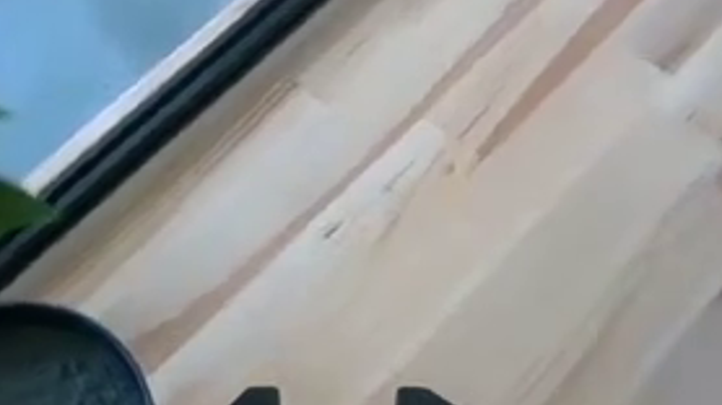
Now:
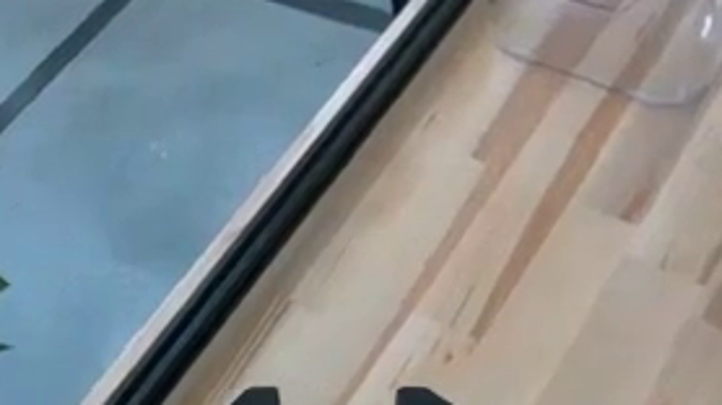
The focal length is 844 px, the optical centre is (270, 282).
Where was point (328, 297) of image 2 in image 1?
[338, 86]
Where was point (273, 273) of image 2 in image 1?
[286, 52]
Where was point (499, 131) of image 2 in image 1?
out of view
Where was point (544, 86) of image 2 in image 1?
out of view
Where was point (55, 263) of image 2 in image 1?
[40, 32]
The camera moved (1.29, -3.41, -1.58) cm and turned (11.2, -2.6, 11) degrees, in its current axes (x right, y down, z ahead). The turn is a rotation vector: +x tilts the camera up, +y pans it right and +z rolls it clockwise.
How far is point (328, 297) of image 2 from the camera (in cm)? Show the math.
Match in image 1: (338, 86)
Lens distortion: small
Corrected for the turn = (338, 86) rotated by (-11.2, 2.6, -11) degrees = (352, 240)
Shift in y = 240 - 297 = -57 px
Pixels from centre = 240 - 282 = -42 px
Depth = (focal length × move down - pixels from centre × move ahead) / shift = (844 × (-3.41) - (-42) × (-1.58)) / (-57) = (-2878.04 - 66.36) / (-57) = -2944.4 / (-57) = 51.7 cm
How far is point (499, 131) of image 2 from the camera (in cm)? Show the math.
Match in image 1: out of view, so can't triangulate
Estimated depth ≈ 56.1 cm
